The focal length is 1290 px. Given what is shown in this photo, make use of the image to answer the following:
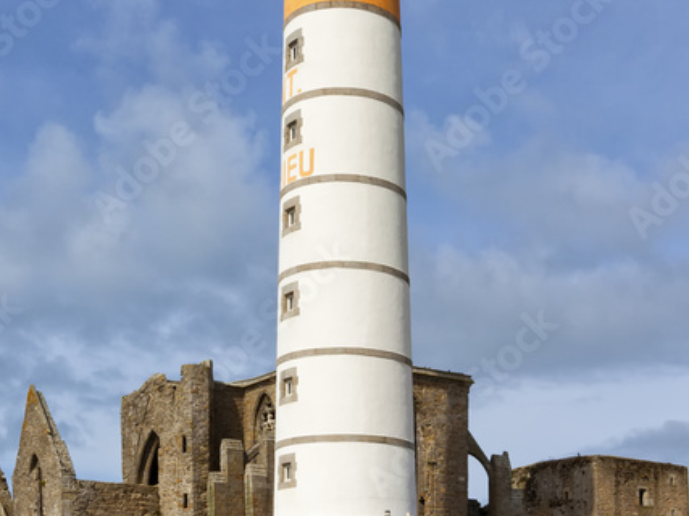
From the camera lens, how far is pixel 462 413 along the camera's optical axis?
37.4 meters

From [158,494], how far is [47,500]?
3.14 m

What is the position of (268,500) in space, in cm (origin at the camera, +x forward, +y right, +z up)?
(3512, -204, -651)

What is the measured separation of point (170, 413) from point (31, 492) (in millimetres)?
4935

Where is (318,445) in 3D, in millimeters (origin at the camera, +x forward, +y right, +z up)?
(33037, -657, -4745)

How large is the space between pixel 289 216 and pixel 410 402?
5903mm

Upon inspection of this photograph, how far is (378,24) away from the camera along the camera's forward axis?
35.6m

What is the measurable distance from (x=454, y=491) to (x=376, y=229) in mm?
8064

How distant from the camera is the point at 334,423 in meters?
33.0

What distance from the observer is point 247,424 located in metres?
38.1

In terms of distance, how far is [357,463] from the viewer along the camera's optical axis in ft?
108

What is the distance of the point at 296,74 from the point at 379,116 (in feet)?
8.75

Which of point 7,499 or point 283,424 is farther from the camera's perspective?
point 7,499

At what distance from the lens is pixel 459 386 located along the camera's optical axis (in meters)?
37.7

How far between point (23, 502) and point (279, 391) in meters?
10.2

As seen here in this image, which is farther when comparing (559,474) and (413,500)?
(559,474)

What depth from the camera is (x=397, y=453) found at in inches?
1317

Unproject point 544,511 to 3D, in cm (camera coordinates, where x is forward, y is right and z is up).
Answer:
(4285, 654, -829)

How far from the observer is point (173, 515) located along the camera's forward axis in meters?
37.0

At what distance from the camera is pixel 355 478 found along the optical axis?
32.8 metres
